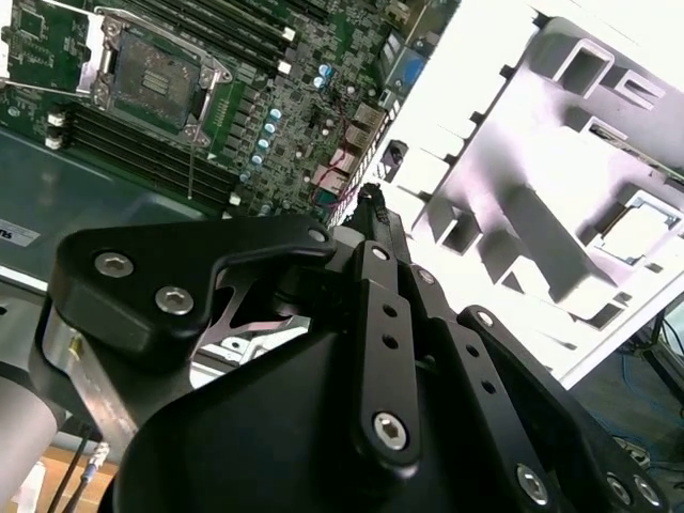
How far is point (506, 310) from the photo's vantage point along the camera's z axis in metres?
0.448

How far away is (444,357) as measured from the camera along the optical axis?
0.096 meters

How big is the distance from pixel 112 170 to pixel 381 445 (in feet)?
1.212

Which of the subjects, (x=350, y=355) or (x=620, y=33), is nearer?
(x=350, y=355)

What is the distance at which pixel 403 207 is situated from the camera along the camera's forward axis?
390 mm

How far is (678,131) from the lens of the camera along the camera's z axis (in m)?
0.338

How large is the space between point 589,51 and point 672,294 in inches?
11.44

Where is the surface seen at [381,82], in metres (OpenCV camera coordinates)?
(0.030, -0.127, 0.315)

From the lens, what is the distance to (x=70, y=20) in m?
0.301

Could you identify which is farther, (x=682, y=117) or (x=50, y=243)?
(x=682, y=117)

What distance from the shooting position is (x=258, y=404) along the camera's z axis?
6.8 centimetres

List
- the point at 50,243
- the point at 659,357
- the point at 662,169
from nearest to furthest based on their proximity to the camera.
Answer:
the point at 50,243
the point at 662,169
the point at 659,357

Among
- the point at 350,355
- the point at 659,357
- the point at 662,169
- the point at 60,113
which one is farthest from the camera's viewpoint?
the point at 659,357

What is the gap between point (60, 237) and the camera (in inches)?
11.06

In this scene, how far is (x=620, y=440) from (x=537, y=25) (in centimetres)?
210.1

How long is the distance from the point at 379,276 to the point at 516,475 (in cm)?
5.7

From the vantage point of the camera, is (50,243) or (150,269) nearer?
(150,269)

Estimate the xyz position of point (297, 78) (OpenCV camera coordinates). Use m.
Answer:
(-0.032, -0.130, 0.315)

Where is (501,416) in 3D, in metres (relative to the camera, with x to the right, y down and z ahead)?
(0.030, 0.031, 0.079)

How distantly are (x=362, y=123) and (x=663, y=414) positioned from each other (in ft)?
6.785

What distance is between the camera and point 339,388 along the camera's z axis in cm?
7.9

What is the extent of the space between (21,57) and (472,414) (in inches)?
15.64

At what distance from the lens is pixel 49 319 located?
0.264 feet
